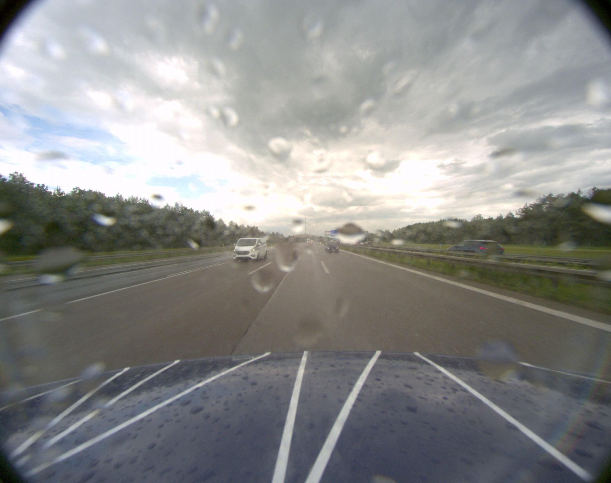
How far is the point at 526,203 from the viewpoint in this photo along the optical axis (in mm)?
58749

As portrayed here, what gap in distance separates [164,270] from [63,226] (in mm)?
21774

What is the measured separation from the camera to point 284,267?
13754 mm

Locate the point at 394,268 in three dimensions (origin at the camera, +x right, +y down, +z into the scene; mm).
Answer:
(4852, 1360, 11800)

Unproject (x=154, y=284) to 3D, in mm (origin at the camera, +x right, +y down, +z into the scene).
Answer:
(-6392, 1712, 9019)

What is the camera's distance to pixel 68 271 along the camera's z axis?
14.3 metres

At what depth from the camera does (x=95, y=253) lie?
25754 millimetres

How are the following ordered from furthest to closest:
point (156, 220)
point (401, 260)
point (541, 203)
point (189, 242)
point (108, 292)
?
point (541, 203), point (189, 242), point (156, 220), point (401, 260), point (108, 292)

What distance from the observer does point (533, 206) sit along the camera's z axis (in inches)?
1954

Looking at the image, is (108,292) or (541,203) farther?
(541,203)

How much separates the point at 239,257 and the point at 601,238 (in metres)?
76.8

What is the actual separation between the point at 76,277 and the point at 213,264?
7.34 m

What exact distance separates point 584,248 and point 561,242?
236 inches

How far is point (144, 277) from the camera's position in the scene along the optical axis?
11221 mm

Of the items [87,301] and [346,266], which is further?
[346,266]

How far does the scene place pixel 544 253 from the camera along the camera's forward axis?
11917 millimetres

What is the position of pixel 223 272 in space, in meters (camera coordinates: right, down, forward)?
(-4.73, 1.62, 12.22)

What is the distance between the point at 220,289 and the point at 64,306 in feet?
13.5

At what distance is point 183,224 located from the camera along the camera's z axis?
41.9 meters

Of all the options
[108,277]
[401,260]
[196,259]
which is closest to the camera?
[108,277]

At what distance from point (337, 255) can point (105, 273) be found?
1813cm

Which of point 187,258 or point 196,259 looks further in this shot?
point 187,258

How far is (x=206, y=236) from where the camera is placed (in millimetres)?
53104
